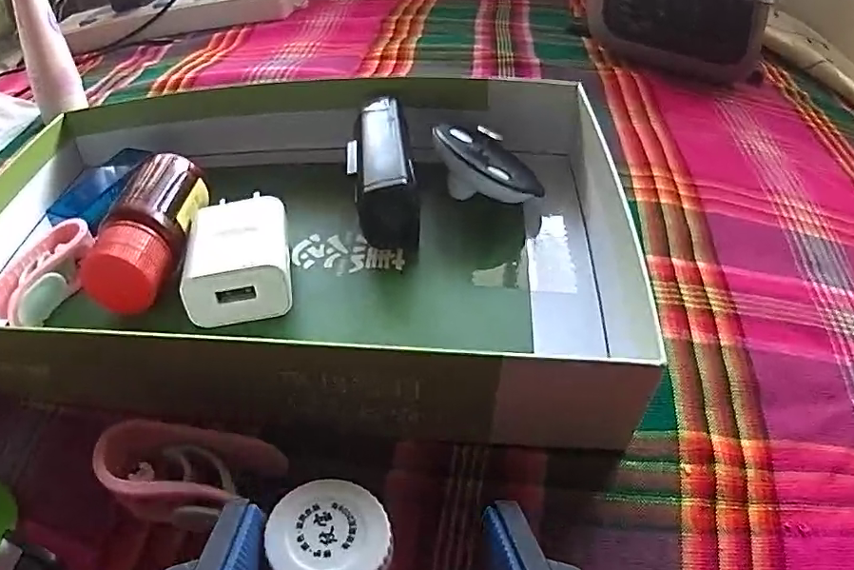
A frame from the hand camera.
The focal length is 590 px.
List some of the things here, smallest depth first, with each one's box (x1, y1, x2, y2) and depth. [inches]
1. pink strap: [92, 420, 288, 523]; 5.4 in
2. white usb charger: [180, 194, 292, 328]; 6.6 in
3. brown bottle: [80, 153, 209, 316]; 6.8 in
4. black plastic device: [348, 96, 420, 253]; 7.1 in
5. black plastic device: [433, 124, 545, 205]; 7.6 in

